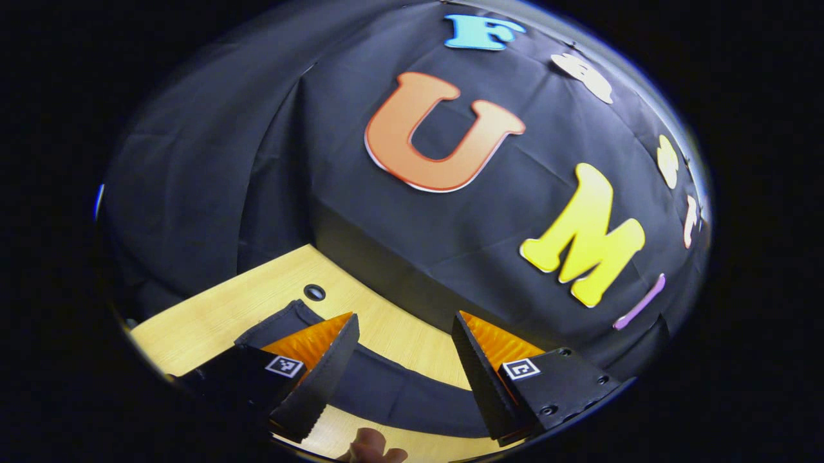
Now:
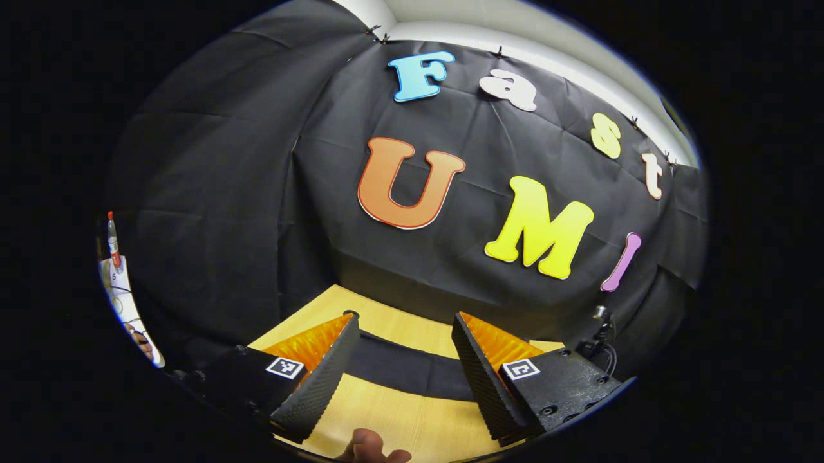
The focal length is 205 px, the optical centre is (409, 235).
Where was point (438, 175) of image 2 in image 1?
[485, 130]
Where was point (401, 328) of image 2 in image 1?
[373, 325]
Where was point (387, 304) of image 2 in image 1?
[368, 286]
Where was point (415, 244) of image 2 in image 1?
[427, 215]
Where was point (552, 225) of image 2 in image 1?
[605, 239]
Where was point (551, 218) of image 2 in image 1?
[607, 231]
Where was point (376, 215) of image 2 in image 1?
[383, 161]
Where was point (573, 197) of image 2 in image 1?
[633, 213]
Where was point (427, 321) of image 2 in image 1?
[413, 319]
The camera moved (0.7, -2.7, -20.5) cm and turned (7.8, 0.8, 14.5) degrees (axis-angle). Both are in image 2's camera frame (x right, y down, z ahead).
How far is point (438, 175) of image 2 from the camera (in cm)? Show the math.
Same point in image 1: (485, 130)
Lens distortion: too large to triangulate
Estimated depth ≈ 59.6 cm
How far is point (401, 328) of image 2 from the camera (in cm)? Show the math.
Same point in image 1: (373, 325)
Lens distortion: too large to triangulate
Estimated depth ≈ 63.1 cm
